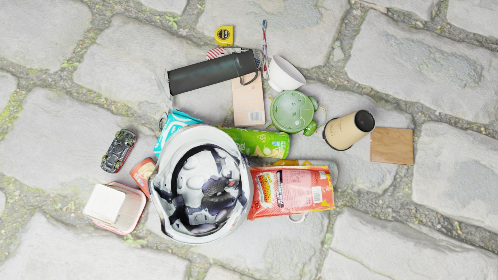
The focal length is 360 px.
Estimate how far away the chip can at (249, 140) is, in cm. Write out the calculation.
Edges: (218, 128), (289, 135)
Real size across the line of sight ~ 18.0 cm
Size in pixels = sqrt((289 - 218)**2 + (135 - 128)**2) = 71 px
Depth = focal length * real size / size in pixels = 360 * 18.0 / 71 = 91.3 cm
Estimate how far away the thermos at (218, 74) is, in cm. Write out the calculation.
Edges: (168, 83), (255, 61)
Real size across the line of sight ~ 24.1 cm
Size in pixels = sqrt((255 - 168)**2 + (83 - 61)**2) = 90 px
Depth = focal length * real size / size in pixels = 360 * 24.1 / 90 = 96.4 cm
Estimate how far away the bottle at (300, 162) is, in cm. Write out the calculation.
Edges: (274, 162), (336, 182)
Real size across the line of sight ~ 16.7 cm
Size in pixels = sqrt((336 - 274)**2 + (182 - 162)**2) = 65 px
Depth = focal length * real size / size in pixels = 360 * 16.7 / 65 = 92.5 cm
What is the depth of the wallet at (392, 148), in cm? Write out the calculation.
Edges: (370, 146), (413, 146)
Real size across the line of sight ~ 11.6 cm
Size in pixels = 413 - 370 = 43 px
Depth = focal length * real size / size in pixels = 360 * 11.6 / 43 = 97.1 cm
